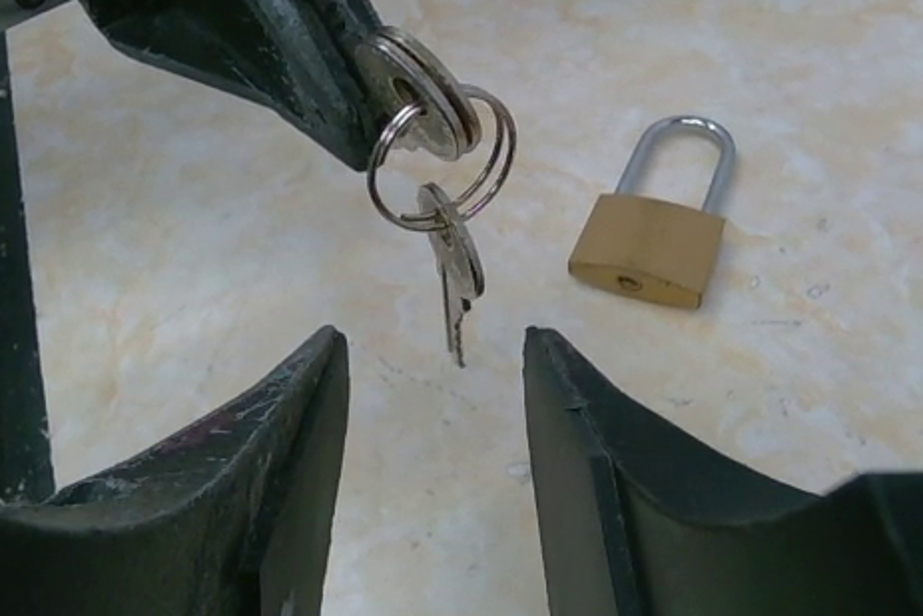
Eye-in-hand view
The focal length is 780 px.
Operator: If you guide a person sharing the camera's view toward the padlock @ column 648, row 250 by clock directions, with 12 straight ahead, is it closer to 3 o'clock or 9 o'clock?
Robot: 3 o'clock.
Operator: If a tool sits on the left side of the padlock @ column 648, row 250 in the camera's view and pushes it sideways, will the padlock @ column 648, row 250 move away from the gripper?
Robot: Yes.
